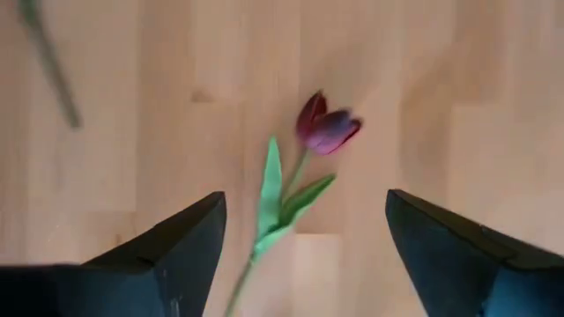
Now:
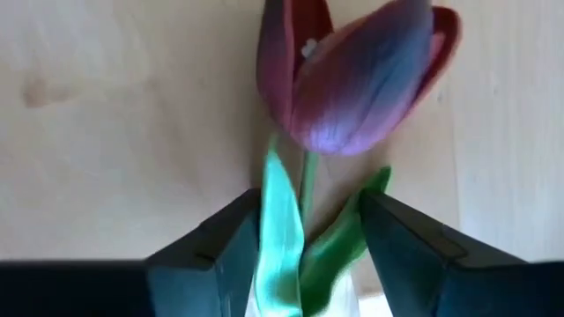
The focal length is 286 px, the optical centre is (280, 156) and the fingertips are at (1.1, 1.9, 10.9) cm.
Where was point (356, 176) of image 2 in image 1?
[322, 172]
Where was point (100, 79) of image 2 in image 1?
[223, 96]
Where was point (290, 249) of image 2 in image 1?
[279, 186]
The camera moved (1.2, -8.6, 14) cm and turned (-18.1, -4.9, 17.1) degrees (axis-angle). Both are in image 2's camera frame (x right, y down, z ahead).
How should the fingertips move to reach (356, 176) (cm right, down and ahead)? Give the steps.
Same point in image 1: (322, 172)
Lens distortion: small
With the camera's turn undone = (322, 172) rotated by (18.1, 4.9, -17.1) degrees = (338, 63)
Shift in y = 63 − 176 = -113 px
Pixels from centre = 63 − 156 = -93 px
Depth = (focal length × move down − pixels from centre × move ahead) / shift = (286 × (-8.6) − (-93) × 14) / (-113) = (-2459.6 − (-1302)) / (-113) = -1157.6 / (-113) = 10.2 cm
Right of the camera = (x − centre x) × depth / focal length = (356 − 280) × 10.2 / 286 = 2.7 cm
Down from the camera = (y − centre y) × depth / focal length = (176 − 156) × 10.2 / 286 = 0.7 cm
From the fingertips = (right, down, depth) − fingertips = (2.7, 0.7, 10.2) − (1.1, 1.9, 10.9) = (1.6, -1.2, -0.7) cm
Between the fingers? maybe
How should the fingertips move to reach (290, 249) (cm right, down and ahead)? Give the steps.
Same point in image 1: (279, 186)
Lens distortion: small
With the camera's turn undone = (279, 186) rotated by (18.1, 4.9, -17.1) degrees = (299, 91)
Shift in y = 91 − 249 = -158 px
Pixels from centre = 91 − 156 = -65 px
Depth = (focal length × move down − pixels from centre × move ahead) / shift = (286 × (-8.6) − (-65) × 14) / (-158) = (-2459.6 − (-910)) / (-158) = -1549.6 / (-158) = 9.8 cm
Right of the camera = (x − centre x) × depth / focal length = (290 − 280) × 9.8 / 286 = 0.3 cm
Down from the camera = (y − centre y) × depth / focal length = (249 − 156) × 9.8 / 286 = 3.2 cm
From the fingertips = (right, down, depth) − fingertips = (0.3, 3.2, 9.8) − (1.1, 1.9, 10.9) = (-0.8, 1.3, -1.1) cm
Between the fingers? yes
